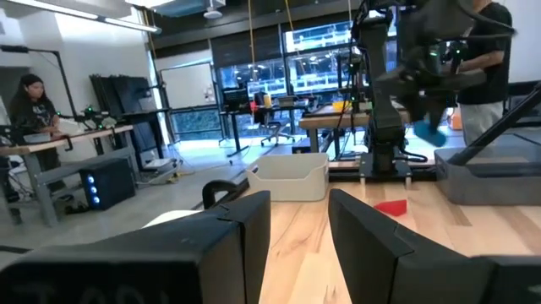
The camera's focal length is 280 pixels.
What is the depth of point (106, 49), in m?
4.061
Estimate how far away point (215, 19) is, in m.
4.446
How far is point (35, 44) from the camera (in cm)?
360.1
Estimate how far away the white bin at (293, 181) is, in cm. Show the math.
Real size: about 19.0 cm
Edge pixels: (248, 177), (327, 177)
Size in pixels = 327 - 248 = 79 px
Distance from the camera = focal length * real size / size in pixels = 280 * 19.0 / 79 = 67.3 cm
